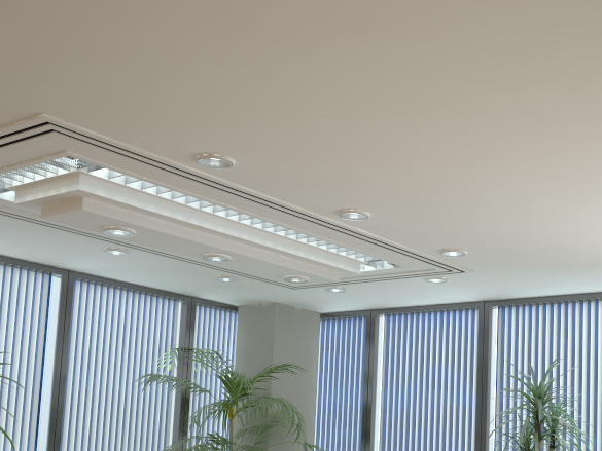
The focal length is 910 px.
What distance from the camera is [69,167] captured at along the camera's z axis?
5950 millimetres

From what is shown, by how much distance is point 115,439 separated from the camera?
374 inches

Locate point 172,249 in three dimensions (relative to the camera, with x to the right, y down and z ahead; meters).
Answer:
(-0.98, 0.19, 7.11)

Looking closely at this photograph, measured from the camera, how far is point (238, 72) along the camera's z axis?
4249 mm

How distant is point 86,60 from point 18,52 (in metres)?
0.29

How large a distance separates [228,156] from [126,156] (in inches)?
24.2

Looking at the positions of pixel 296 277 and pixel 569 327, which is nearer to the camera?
pixel 296 277

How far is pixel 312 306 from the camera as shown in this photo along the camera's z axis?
10.6 m

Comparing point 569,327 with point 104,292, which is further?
point 104,292

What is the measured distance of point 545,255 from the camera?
289 inches

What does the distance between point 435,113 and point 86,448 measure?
6122 millimetres

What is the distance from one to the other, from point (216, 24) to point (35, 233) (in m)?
4.40

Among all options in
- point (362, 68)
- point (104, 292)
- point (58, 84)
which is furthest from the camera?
point (104, 292)

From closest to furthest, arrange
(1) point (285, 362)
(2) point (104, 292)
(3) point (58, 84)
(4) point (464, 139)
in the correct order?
(3) point (58, 84) < (4) point (464, 139) < (2) point (104, 292) < (1) point (285, 362)

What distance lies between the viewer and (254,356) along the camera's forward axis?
10470mm

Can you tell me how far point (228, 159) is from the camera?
17.8ft

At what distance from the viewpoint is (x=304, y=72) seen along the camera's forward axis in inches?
165

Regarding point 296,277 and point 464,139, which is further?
point 296,277

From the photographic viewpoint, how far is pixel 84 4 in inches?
147

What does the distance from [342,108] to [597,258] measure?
3658 mm

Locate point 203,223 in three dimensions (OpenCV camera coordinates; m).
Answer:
(-0.70, -0.01, 6.71)

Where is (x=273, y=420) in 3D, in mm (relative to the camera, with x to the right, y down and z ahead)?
(-301, 2069, 9515)

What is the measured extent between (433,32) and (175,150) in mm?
2105
